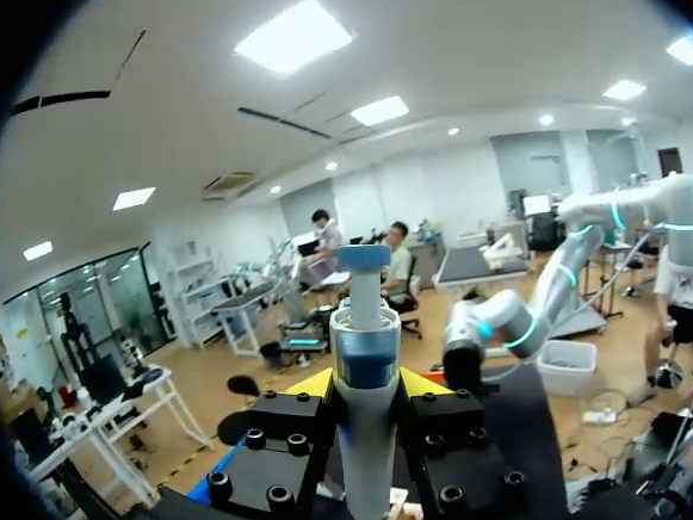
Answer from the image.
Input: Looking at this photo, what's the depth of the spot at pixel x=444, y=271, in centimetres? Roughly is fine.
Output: Somewhere near 202 centimetres.
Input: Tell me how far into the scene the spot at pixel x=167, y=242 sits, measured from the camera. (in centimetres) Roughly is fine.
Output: Maybe 386 centimetres.
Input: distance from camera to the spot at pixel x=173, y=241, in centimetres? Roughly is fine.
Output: Approximately 396 centimetres.
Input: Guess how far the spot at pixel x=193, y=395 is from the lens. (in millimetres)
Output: Maybe 2274 millimetres.
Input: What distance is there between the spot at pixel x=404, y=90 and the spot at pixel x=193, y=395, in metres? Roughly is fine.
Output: 4.21 metres
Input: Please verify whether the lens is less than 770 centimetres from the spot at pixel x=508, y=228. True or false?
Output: True.
